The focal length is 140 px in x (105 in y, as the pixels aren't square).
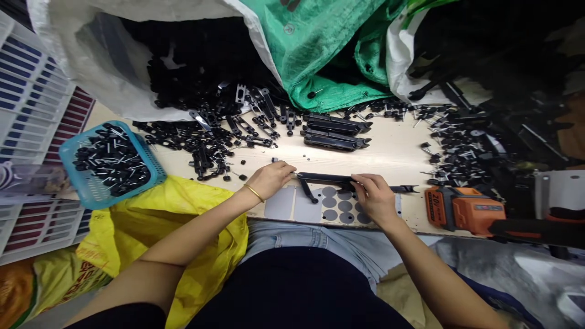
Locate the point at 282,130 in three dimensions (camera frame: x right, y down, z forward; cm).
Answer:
(-2.3, -12.5, 38.0)

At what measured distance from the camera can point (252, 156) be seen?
1.240 ft

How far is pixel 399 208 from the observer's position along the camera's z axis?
334 millimetres

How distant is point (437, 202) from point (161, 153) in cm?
69.7

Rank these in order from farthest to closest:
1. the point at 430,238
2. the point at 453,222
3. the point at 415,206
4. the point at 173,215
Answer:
the point at 173,215 → the point at 430,238 → the point at 415,206 → the point at 453,222

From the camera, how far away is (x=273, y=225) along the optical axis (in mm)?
397

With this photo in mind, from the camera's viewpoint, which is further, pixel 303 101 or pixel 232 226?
pixel 303 101

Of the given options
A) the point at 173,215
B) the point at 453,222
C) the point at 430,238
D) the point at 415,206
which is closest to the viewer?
the point at 453,222

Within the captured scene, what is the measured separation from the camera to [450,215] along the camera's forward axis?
285 millimetres

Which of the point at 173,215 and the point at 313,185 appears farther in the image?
the point at 173,215

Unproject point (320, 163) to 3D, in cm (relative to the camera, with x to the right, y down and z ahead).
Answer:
(7.5, -1.2, 36.1)

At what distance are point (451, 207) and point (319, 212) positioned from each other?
26.2cm

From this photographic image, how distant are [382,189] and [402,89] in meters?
0.33

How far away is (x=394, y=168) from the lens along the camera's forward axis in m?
0.36

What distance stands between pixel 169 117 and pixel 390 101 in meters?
0.56

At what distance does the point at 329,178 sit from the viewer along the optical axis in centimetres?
32.5

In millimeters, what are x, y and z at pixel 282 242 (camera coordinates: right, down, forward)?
(-18, 215, 309)

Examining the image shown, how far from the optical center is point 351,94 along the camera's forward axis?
0.36 meters

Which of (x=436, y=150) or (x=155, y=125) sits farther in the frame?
(x=155, y=125)

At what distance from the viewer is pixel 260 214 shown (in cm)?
35.2

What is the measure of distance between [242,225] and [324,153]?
299 millimetres

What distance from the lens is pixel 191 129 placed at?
388mm

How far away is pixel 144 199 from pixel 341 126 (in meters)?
0.55
